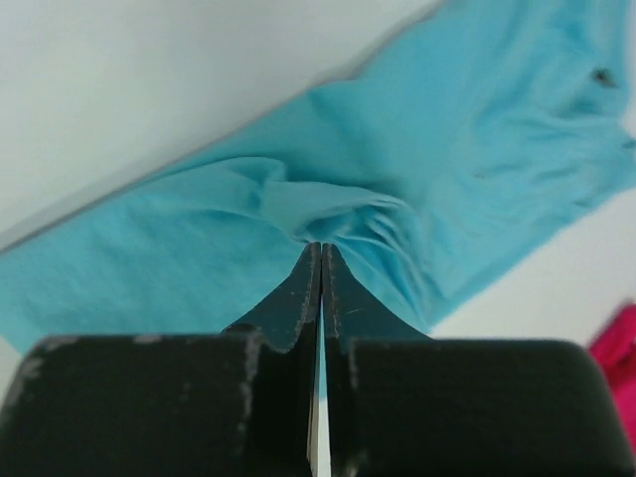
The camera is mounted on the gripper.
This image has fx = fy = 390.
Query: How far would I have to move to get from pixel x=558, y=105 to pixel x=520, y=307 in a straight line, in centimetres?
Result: About 16.8 cm apart.
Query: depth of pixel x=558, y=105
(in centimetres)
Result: Pixel x=558, y=105 sits about 27.7 cm away.
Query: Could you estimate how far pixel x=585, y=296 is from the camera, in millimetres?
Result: It's 379 mm away.
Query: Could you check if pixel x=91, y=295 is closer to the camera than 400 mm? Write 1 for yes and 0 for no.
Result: 1
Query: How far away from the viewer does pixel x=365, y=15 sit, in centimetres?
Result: Somewhere near 19.9 cm.
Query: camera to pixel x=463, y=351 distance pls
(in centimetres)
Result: Close to 3.5 cm.
